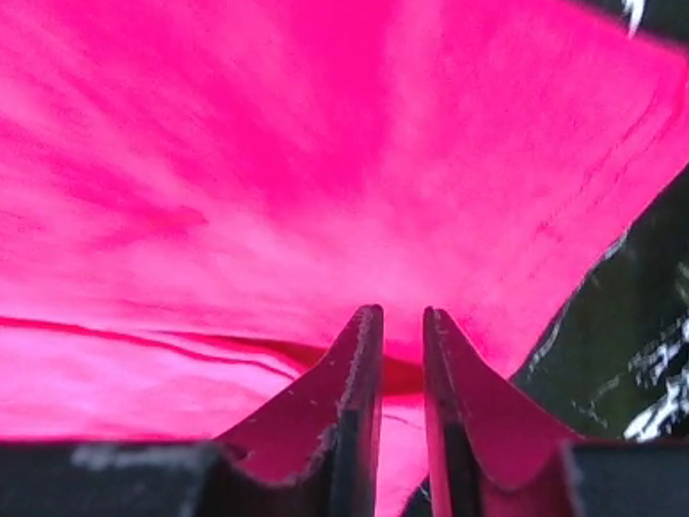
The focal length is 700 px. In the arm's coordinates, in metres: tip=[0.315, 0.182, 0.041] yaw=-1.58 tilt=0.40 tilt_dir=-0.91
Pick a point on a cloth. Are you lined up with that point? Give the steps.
Cloth: pixel (174, 105)
Where the gripper would land: (358, 235)
Offset right in the picture ≈ -0.037 m
Offset up in the picture ≈ 0.043 m
Picture right, in the arm's axes = (cos(yaw), sin(yaw)) = (cos(-1.58), sin(-1.58)) = (-0.009, -1.000)
Picture up, in the arm's axes = (-sin(yaw), cos(yaw)) = (1.000, -0.009)
Move = offset right × picture right + offset up × picture up = -0.037 × (-0.009, -1.000) + 0.043 × (1.000, -0.009) = (0.043, 0.037) m
Target = tip + move = (0.315, 0.182) + (0.043, 0.037) = (0.358, 0.219) m
Distance to move = √(0.043² + 0.037²) = 0.057 m
Lined up (within 0.02 m)? 0.057 ≥ 0.02, so no
